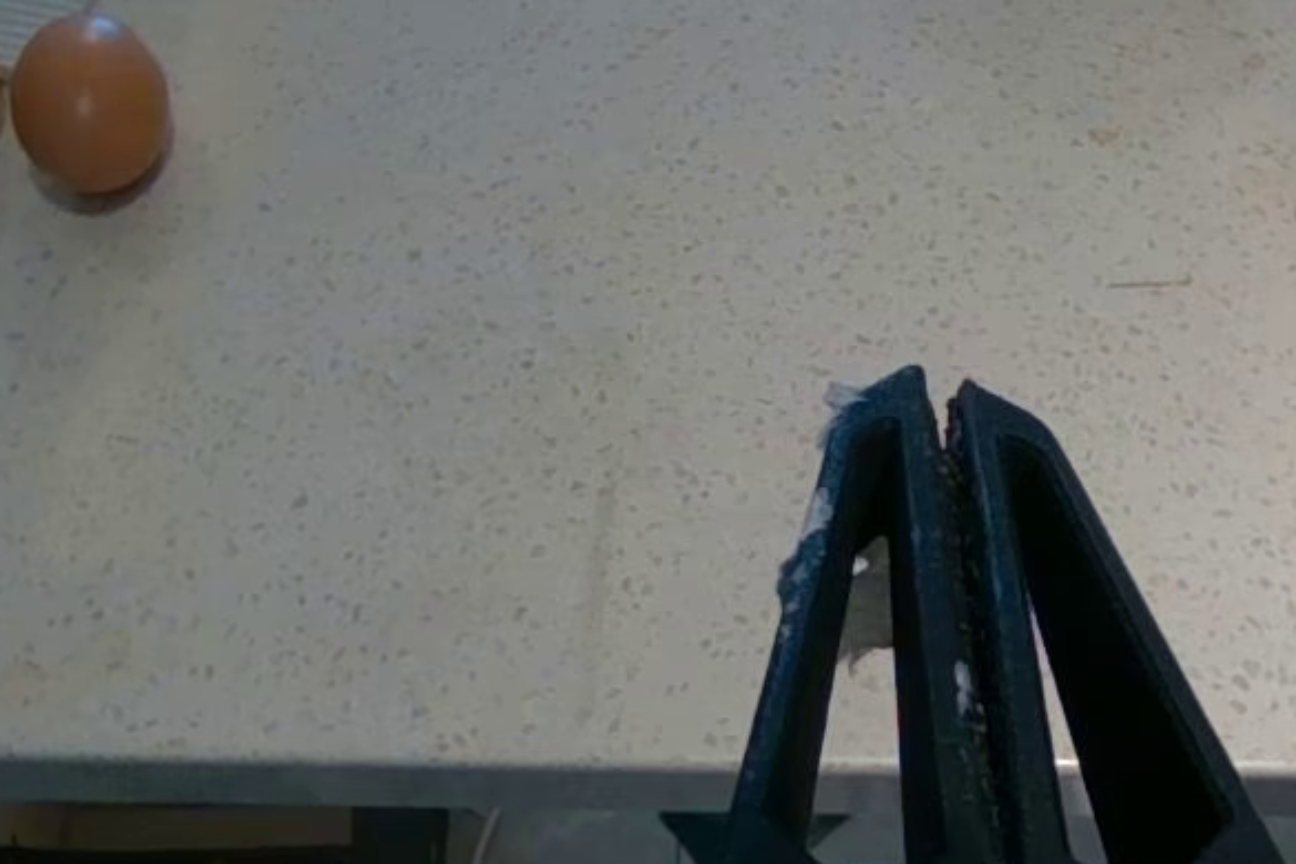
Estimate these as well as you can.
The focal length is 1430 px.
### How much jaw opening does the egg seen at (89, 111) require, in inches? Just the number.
2.0

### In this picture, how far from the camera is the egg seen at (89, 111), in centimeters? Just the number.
42.7

